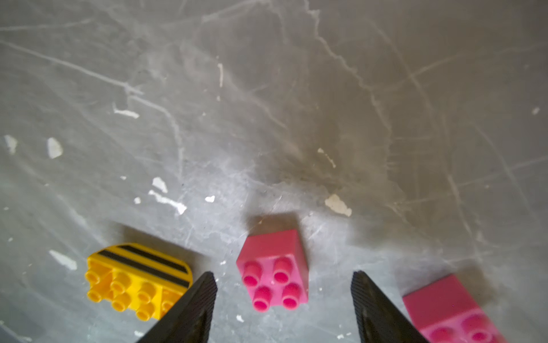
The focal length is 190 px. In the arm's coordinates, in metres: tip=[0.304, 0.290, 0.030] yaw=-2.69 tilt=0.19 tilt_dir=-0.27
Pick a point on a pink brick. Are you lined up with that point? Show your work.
Pink brick: pixel (273, 279)
Going straight down, the gripper lands at: (281, 282)
Error right in the picture ≈ -0.004 m
Error up in the picture ≈ 0.002 m
Picture right, in the arm's axes = (cos(yaw), sin(yaw)) = (cos(-2.69), sin(-2.69)) = (-0.900, -0.436)
Picture up, in the arm's axes = (-sin(yaw), cos(yaw)) = (0.436, -0.900)
Move = error right * picture right + error up * picture up = -0.004 * (-0.900, -0.436) + 0.002 * (0.436, -0.900) = (0.004, 0.000) m
New position = tip + move = (0.304, 0.290) + (0.004, 0.000) = (0.308, 0.290) m
Length of the move = sqrt(0.004^2 + 0.000^2) = 0.004 m
Lined up (within 0.02 m)? 0.004 < 0.02, so yes
